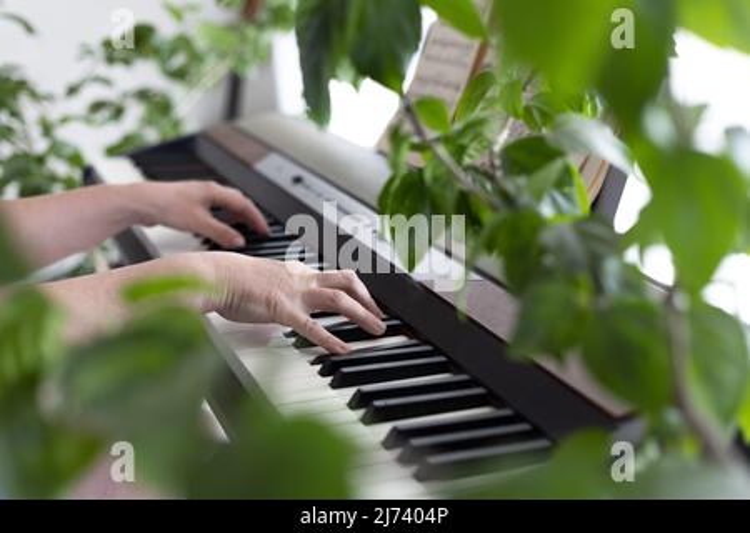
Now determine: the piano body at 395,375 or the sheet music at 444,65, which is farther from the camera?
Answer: The sheet music
